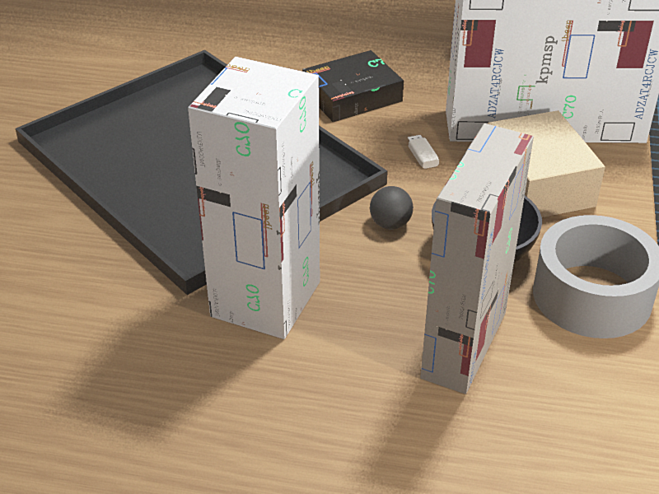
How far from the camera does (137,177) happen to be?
1.002 m

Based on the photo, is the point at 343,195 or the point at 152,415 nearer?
the point at 152,415

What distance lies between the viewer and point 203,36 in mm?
1211

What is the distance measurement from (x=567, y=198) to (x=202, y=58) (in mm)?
446

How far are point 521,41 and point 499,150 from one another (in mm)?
280

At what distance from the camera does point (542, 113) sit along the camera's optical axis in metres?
1.006

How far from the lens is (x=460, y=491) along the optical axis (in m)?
0.732

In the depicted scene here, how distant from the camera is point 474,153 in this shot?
729mm

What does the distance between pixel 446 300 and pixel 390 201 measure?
19.4cm

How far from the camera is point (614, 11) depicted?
953 millimetres

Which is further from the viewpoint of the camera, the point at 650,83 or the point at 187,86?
the point at 187,86

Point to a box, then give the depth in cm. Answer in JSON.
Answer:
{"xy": [558, 164], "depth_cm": 94.3}

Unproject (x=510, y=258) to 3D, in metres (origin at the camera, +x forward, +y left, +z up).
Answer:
(0.806, -0.141, -0.009)

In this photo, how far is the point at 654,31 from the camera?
0.967 meters

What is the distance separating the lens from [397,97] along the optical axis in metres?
1.100

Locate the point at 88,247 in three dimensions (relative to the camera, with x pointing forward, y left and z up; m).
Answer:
(0.929, 0.217, 0.000)

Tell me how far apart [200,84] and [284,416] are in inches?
18.62
